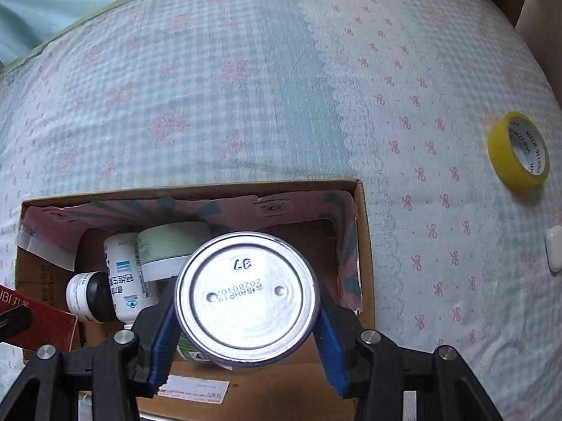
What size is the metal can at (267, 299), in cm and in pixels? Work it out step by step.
Real size ≈ 5.0 cm
Endpoints: (174, 299), (319, 299)
Size in the image = 319 - 174 = 145 px
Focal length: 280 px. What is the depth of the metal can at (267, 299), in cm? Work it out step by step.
Depth = focal length * real size / size in the image = 280 * 5.0 / 145 = 9.7 cm
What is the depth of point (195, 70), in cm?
31.8
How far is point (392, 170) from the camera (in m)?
0.25
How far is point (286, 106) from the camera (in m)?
0.28
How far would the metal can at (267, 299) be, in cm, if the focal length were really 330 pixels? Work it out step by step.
Depth = focal length * real size / size in the image = 330 * 5.0 / 145 = 11.4 cm
